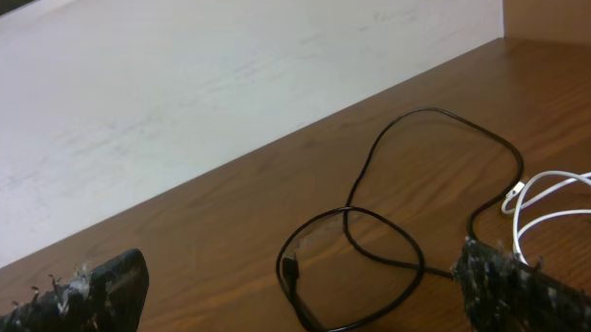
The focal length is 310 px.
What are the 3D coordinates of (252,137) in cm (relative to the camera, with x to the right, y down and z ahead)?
(-8.3, -5.5, 60.2)

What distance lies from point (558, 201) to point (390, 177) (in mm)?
165

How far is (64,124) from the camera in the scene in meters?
0.522

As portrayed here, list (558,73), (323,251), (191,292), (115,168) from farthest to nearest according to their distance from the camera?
1. (115,168)
2. (558,73)
3. (191,292)
4. (323,251)

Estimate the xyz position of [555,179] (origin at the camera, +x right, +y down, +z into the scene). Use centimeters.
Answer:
(25.0, 1.3, 29.8)

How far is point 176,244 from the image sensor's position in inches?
17.90

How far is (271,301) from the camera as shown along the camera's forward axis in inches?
12.14

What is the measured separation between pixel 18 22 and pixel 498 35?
32.70 inches

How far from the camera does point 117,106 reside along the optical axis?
527 millimetres

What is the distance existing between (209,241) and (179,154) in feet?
0.737

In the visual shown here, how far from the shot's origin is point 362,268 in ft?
0.984

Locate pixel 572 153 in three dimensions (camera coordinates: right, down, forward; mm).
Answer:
(282, -13, 317)

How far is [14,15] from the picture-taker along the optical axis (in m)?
0.449

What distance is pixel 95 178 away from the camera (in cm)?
57.2

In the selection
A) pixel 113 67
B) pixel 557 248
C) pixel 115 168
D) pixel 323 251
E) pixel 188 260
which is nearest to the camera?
pixel 557 248

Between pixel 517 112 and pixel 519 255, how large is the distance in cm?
24.2

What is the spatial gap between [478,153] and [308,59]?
0.323 metres

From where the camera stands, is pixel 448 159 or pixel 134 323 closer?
pixel 134 323

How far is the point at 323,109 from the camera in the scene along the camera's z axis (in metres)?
0.608

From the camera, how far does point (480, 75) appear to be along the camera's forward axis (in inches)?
20.63

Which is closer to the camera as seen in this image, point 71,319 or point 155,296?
point 71,319

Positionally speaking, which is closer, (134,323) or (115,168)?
(134,323)

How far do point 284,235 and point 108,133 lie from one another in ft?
1.256
